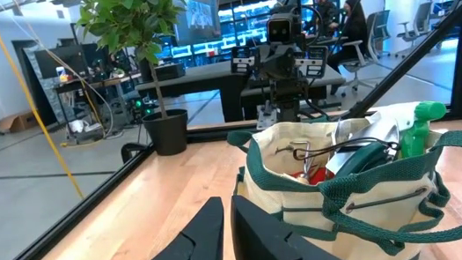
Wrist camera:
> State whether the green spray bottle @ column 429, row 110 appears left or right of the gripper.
Right, judging by the image.
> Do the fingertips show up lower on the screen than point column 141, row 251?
No.
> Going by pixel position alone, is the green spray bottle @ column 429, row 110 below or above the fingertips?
In the picture, the green spray bottle @ column 429, row 110 is above the fingertips.
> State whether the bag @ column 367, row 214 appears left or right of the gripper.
Right, judging by the image.
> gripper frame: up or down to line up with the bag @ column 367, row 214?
Go down.
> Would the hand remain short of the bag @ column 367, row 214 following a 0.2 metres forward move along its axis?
no
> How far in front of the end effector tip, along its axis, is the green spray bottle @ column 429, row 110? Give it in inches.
4.7 inches more.
